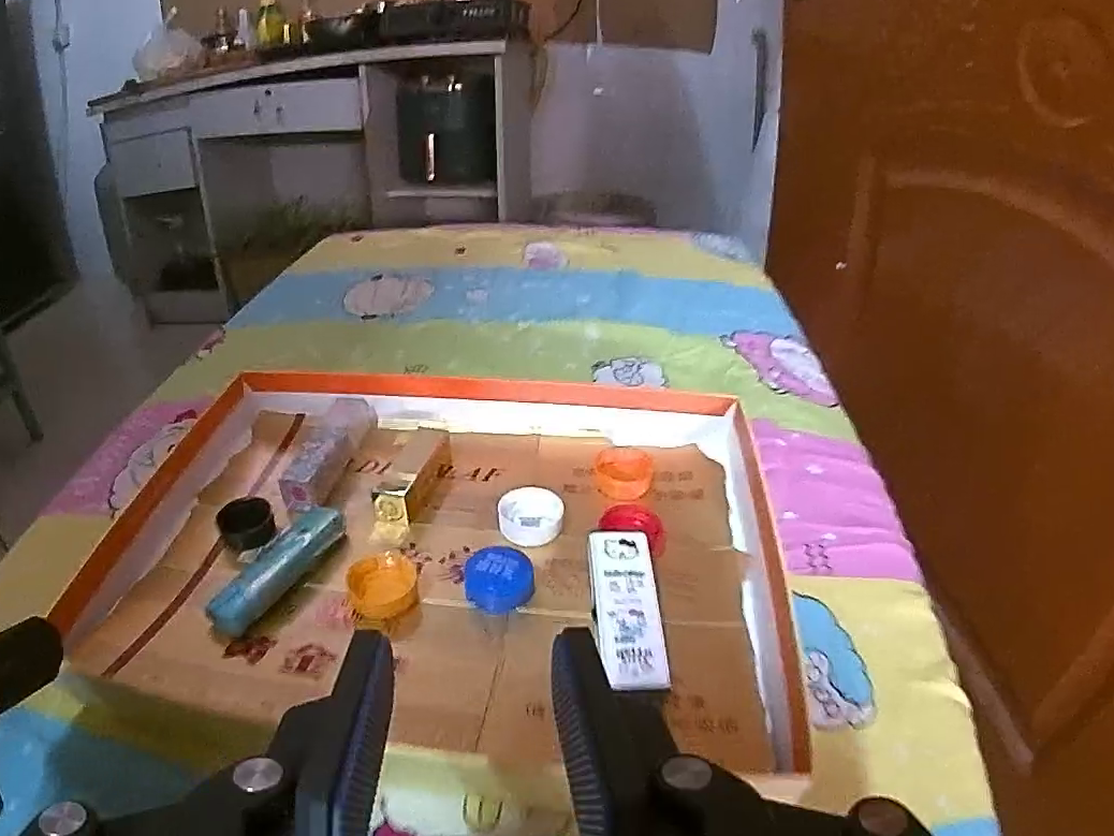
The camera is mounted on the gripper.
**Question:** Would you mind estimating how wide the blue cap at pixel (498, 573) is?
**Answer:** Best guess: 2.9 centimeters.

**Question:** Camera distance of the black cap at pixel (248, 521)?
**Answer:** The depth is 31.1 centimeters.

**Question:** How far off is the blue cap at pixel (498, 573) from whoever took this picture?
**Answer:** Maybe 27.3 centimeters.

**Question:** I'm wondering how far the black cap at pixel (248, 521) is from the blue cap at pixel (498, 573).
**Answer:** My estimate is 12.9 centimeters.

